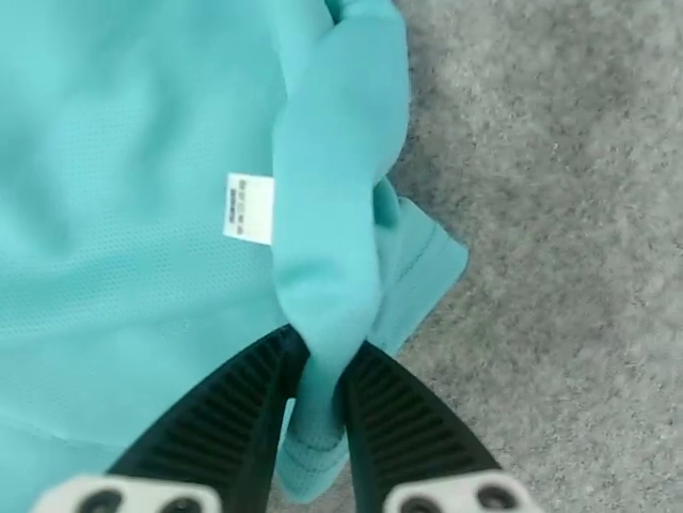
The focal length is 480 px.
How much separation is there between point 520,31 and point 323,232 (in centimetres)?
9.7

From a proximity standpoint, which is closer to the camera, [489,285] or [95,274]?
[95,274]

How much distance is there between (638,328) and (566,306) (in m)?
0.037

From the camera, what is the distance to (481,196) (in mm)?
165

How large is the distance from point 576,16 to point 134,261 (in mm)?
156

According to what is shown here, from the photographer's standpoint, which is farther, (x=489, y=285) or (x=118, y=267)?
(x=489, y=285)

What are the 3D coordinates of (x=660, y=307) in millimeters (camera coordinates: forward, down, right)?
(195, 20, 125)

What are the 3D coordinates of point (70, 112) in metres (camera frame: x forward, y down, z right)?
(0.123, -0.037, -0.071)

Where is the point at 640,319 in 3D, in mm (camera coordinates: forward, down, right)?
(195, 25, 117)

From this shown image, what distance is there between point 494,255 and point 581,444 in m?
0.099

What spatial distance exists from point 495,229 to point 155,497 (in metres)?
0.134

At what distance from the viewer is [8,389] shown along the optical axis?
138 mm

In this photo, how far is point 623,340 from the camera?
0.643ft

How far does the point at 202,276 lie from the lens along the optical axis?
138 mm

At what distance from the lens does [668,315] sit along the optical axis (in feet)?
0.648

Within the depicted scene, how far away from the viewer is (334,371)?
117mm

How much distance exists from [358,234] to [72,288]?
0.082 metres

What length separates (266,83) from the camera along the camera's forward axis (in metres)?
0.130

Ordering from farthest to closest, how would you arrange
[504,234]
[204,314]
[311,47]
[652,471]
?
[652,471] → [504,234] → [204,314] → [311,47]

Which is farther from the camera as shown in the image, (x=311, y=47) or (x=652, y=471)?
(x=652, y=471)

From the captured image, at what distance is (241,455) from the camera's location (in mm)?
85

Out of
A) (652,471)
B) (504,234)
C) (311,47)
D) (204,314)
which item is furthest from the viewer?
(652,471)

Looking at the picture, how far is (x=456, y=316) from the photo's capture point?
0.578 feet
